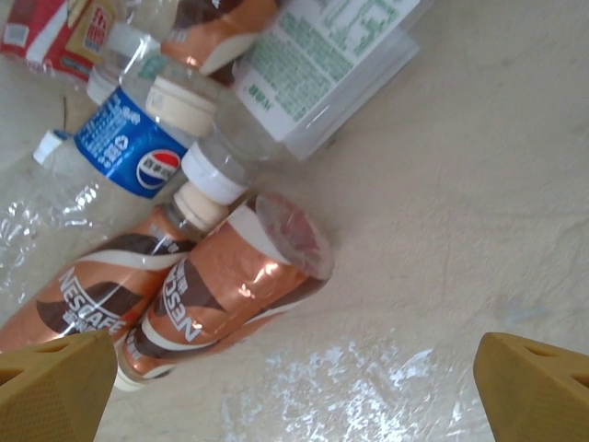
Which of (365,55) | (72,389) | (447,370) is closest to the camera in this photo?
(72,389)

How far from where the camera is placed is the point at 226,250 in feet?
0.550

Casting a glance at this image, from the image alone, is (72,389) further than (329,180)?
No

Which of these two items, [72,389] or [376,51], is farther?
[376,51]

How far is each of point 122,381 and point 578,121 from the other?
0.958 ft

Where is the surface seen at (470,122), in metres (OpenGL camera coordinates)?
(0.094, 0.051, -0.191)

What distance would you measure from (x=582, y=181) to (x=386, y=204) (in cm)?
9.3

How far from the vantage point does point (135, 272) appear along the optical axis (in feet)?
0.693

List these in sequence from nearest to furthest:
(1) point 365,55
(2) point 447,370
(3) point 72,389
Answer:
(3) point 72,389 < (1) point 365,55 < (2) point 447,370

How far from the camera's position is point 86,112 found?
0.936 ft

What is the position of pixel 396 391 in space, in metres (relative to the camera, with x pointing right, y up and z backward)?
(0.058, -0.096, -0.200)

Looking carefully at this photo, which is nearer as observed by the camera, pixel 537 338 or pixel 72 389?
pixel 72 389

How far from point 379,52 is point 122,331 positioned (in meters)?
0.212

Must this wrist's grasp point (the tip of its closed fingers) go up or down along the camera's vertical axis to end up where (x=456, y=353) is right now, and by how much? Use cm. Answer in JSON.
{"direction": "down", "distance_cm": 3.7}

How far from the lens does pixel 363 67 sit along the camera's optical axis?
17.4 cm

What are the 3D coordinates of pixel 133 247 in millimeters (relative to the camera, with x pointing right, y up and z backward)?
(-93, -17, -213)

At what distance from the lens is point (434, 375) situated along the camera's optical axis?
19.3cm

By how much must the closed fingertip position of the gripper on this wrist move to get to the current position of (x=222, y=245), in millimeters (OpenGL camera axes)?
(-33, 21, -75)

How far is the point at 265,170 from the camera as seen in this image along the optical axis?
23.0 cm

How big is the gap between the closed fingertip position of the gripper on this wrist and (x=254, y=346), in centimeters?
14.7

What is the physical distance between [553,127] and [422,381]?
0.481ft

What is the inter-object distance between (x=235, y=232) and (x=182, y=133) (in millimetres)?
76

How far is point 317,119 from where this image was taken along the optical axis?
18.5 cm

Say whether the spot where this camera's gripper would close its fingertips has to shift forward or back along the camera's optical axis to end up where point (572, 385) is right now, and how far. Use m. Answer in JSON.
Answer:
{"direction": "back", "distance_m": 0.029}

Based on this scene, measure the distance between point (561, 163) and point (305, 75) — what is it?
0.438 ft

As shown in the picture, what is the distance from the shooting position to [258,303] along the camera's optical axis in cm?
16.9

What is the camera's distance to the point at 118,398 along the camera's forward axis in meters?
0.266
